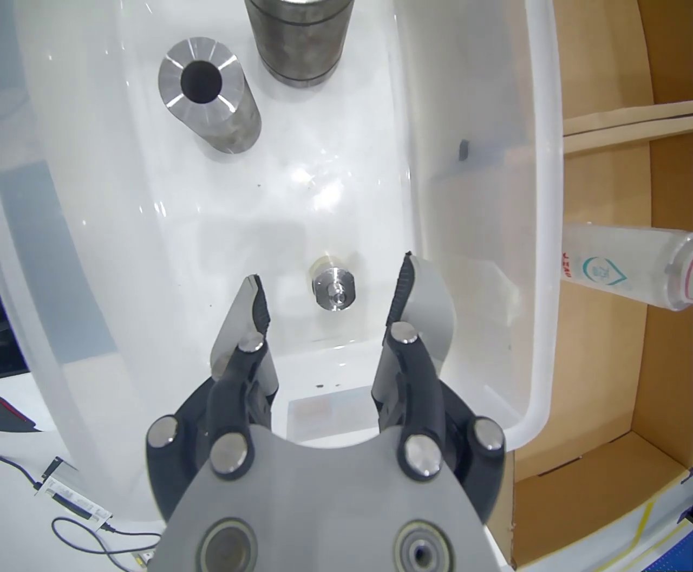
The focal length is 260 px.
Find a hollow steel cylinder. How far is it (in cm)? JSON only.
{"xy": [211, 98], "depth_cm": 11.6}
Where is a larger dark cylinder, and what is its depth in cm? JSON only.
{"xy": [300, 38], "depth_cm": 11.2}
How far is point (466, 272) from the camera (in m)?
0.147
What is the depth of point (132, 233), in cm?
16.7
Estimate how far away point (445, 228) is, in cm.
16.0
